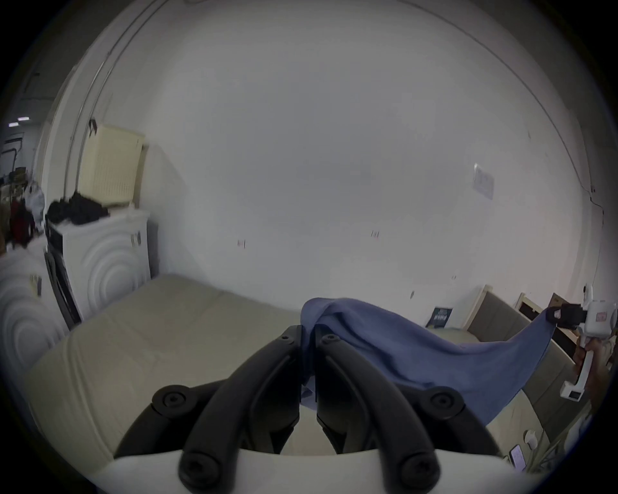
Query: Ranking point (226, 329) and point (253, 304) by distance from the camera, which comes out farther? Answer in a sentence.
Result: As for point (226, 329) and point (253, 304), the farther away is point (253, 304).
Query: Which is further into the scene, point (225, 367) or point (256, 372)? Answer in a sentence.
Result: When point (225, 367) and point (256, 372) are compared by camera distance, the farther is point (225, 367).
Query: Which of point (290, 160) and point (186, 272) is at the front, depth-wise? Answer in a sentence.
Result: Looking at point (290, 160) and point (186, 272), the camera sits closer to point (290, 160).
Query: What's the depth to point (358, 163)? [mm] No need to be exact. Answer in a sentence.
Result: Along the camera's viewing axis, point (358, 163) is 628 mm out.
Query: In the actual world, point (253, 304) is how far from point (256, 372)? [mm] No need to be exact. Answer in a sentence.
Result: Measured in 3D, the distance from point (253, 304) to point (256, 372) is 707 mm.
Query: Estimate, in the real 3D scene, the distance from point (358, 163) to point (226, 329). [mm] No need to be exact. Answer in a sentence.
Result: Point (358, 163) and point (226, 329) are 760 mm apart.
